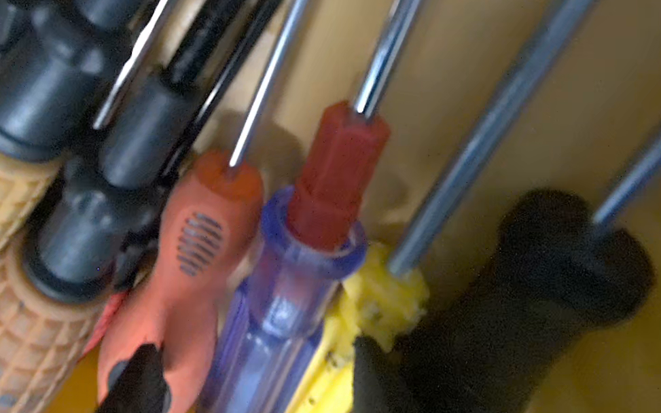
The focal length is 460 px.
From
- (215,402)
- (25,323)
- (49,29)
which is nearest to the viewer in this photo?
(49,29)

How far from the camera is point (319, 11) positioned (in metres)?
0.091

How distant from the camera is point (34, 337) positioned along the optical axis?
88 millimetres

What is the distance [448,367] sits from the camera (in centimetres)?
10.7

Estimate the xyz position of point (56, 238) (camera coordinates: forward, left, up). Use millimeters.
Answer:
(85, 55, -6)

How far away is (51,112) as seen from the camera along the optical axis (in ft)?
0.240

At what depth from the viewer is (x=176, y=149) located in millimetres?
98

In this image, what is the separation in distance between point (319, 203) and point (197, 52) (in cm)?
3.7

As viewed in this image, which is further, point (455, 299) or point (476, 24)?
point (455, 299)

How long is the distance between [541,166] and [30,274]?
107 mm

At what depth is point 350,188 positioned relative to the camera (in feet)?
0.311

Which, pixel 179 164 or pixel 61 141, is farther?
pixel 179 164

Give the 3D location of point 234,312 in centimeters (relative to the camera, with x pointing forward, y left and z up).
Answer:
(11.0, 2.3, -2.3)

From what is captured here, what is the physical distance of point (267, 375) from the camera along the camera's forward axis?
11.0 centimetres

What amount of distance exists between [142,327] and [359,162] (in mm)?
59

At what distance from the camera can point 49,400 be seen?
0.324ft

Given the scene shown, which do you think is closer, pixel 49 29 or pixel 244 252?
pixel 49 29

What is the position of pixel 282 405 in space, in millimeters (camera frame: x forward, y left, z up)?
(117, 13, -43)

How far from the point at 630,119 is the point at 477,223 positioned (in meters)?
0.034

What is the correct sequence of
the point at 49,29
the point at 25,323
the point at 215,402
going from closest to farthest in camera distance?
the point at 49,29 → the point at 25,323 → the point at 215,402

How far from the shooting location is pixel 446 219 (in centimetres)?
10.6
